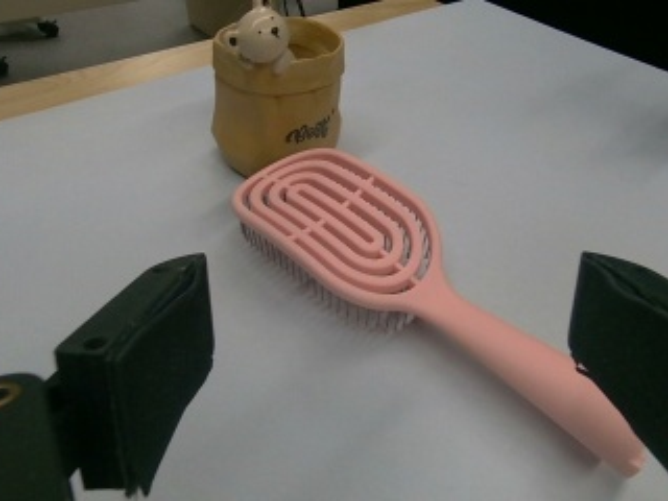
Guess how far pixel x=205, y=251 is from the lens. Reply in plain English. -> I'd say 9.9in.
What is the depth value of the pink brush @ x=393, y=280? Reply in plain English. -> 8.3in from the camera.
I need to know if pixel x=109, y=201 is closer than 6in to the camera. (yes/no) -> No
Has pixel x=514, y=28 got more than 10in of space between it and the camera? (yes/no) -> Yes
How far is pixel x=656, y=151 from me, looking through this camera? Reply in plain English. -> Looks like 14.4in.
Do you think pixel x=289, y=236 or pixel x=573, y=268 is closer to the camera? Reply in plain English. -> Pixel x=289, y=236, I think.
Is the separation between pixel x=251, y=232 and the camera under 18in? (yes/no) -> Yes
